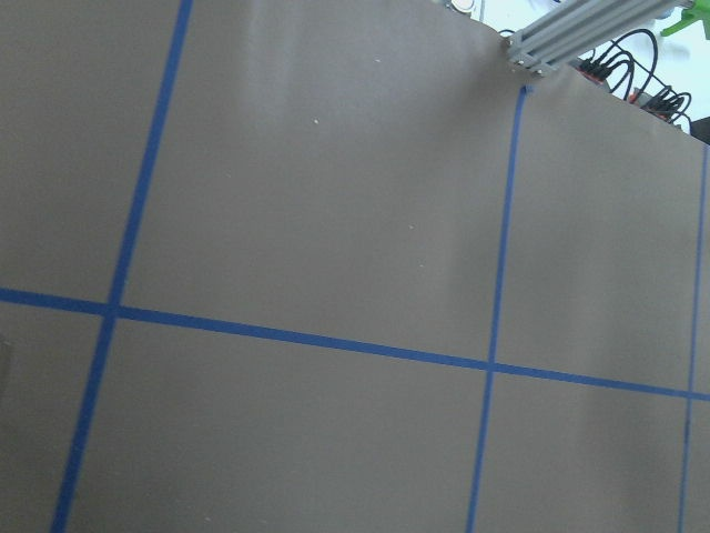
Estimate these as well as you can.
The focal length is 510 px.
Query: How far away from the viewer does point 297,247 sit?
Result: The image puts point 297,247 at a depth of 48.9 cm.
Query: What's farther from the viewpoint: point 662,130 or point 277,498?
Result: Looking at point 662,130 and point 277,498, the one further back is point 662,130.
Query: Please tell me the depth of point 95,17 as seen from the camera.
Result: The image puts point 95,17 at a depth of 42.3 cm.
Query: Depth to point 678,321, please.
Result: Seen from the camera, point 678,321 lies at a depth of 76.0 cm.
